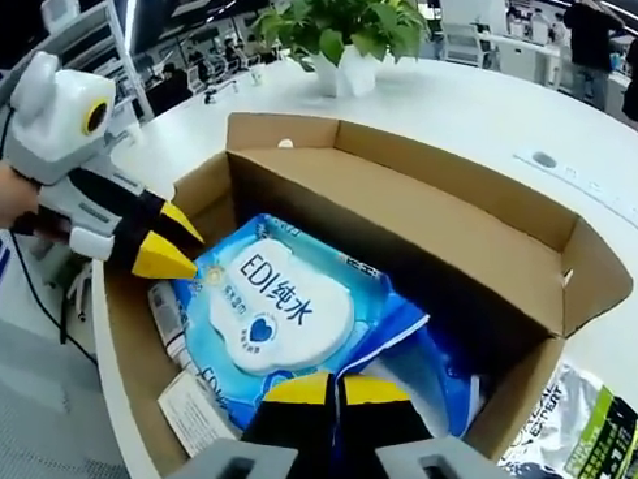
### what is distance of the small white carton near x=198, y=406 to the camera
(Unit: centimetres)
The distance from the camera to the small white carton near x=198, y=406 is 10.8 centimetres.

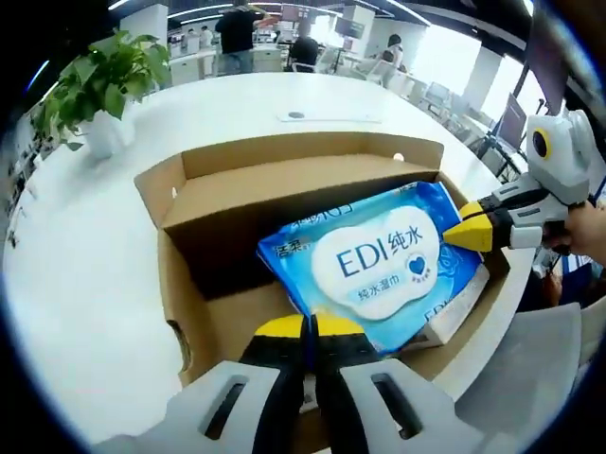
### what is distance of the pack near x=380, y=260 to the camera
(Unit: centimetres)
The distance from the camera to the pack near x=380, y=260 is 13.2 centimetres.

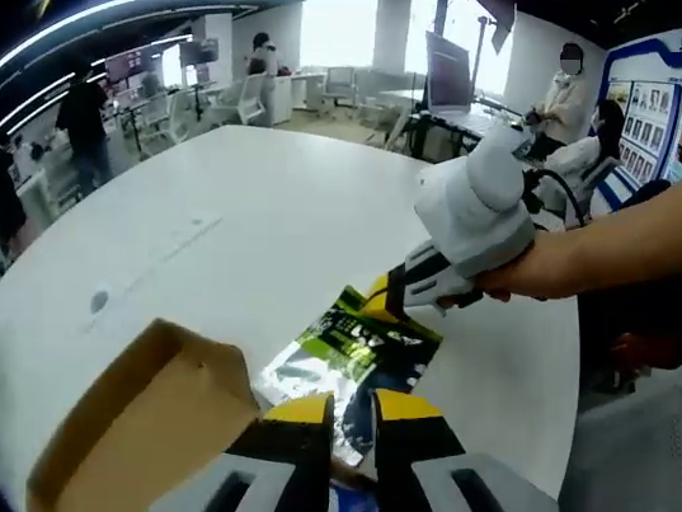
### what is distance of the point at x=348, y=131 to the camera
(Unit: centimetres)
The distance from the camera to the point at x=348, y=131 is 335.5 centimetres.

